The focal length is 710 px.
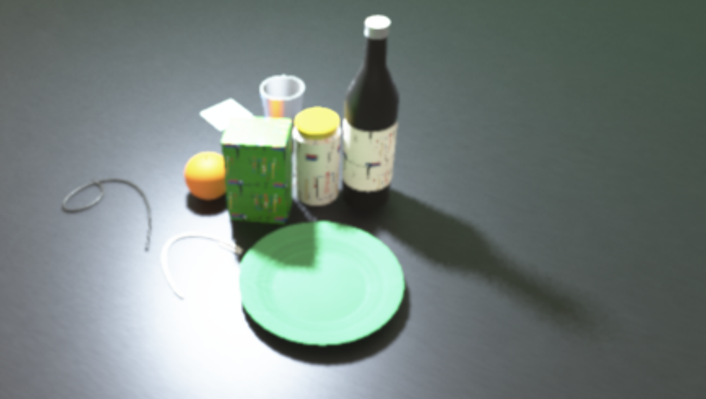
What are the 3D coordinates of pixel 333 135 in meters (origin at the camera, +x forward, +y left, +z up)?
(1.061, 0.030, 0.094)

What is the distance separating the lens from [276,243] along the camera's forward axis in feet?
3.440

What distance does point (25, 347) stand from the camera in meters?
0.896

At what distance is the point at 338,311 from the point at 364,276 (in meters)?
0.076

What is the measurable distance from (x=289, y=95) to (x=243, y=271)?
15.34 inches

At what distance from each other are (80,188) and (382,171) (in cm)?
50.2

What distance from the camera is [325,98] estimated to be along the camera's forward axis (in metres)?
1.368

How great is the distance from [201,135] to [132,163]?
0.454ft

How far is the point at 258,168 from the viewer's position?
1.032 meters

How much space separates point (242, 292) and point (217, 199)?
226 millimetres

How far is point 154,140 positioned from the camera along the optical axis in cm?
125.4

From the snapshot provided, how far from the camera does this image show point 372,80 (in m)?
0.998

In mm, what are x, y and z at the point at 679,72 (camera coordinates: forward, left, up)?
(1454, -590, 233)

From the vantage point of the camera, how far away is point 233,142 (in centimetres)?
100.5

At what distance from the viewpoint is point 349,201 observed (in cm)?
113.4

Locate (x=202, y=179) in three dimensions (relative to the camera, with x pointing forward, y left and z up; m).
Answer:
(1.091, 0.233, 0.031)

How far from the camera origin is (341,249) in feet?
3.461
